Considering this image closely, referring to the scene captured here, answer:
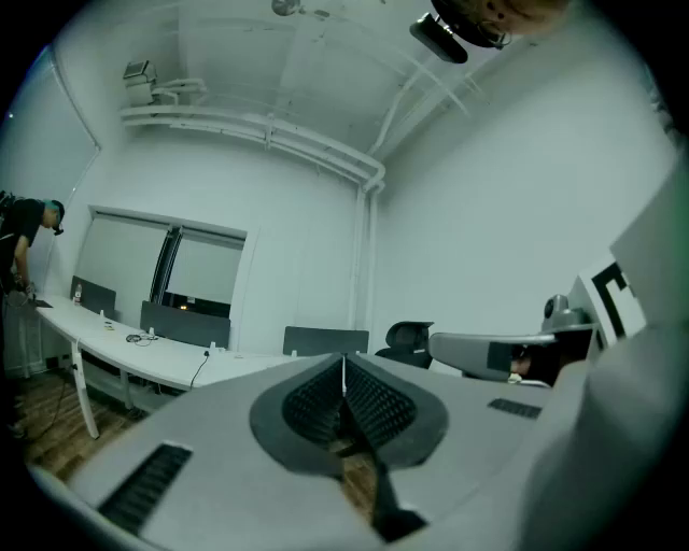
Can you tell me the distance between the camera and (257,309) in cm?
128.4

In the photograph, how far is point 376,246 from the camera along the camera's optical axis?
1941 millimetres

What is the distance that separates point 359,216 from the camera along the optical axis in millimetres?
1889

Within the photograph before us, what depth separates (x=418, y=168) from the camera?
1.666 meters

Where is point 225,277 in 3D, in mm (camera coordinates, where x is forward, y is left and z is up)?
(1349, 1123, -33)

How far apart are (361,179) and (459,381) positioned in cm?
231.1

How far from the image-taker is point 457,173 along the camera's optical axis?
3.957 feet

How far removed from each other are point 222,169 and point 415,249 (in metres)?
2.176

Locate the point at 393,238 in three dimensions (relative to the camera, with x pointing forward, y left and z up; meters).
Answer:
(1.856, -0.590, 0.419)

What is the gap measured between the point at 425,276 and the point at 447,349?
1.419 m

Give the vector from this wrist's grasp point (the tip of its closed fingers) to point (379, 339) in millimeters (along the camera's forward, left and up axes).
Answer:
(1542, -376, -656)

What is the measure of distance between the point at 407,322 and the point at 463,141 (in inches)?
72.70

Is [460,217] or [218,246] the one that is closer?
[460,217]

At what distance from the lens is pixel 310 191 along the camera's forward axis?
1.728m

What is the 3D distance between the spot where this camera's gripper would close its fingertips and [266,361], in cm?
123.7

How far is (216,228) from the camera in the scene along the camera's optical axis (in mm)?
1269

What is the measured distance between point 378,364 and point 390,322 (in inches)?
65.46

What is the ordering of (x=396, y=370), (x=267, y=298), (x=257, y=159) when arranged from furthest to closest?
(x=257, y=159)
(x=267, y=298)
(x=396, y=370)

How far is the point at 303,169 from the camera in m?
1.734

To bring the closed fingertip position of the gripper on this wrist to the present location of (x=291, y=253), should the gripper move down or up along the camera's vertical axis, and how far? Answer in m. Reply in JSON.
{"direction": "up", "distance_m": 0.248}

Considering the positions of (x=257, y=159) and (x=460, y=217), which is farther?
(x=257, y=159)

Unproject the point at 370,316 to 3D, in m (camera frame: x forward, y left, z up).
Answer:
(1.657, -0.285, -0.455)

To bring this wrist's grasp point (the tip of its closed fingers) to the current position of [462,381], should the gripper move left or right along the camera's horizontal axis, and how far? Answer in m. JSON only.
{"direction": "right", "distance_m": 0.049}

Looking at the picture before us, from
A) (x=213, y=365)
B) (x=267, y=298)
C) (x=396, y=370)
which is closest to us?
(x=396, y=370)

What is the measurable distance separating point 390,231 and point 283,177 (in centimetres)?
140.7

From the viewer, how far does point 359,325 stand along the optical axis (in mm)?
1668
